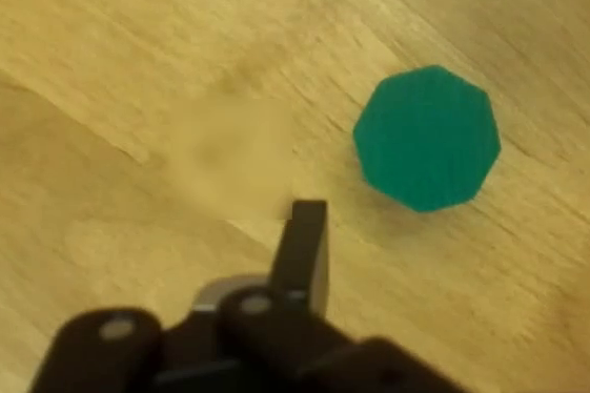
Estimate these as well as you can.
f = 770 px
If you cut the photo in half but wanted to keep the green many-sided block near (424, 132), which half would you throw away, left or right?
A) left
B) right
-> A)
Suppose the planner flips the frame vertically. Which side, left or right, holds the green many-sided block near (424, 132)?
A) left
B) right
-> B)
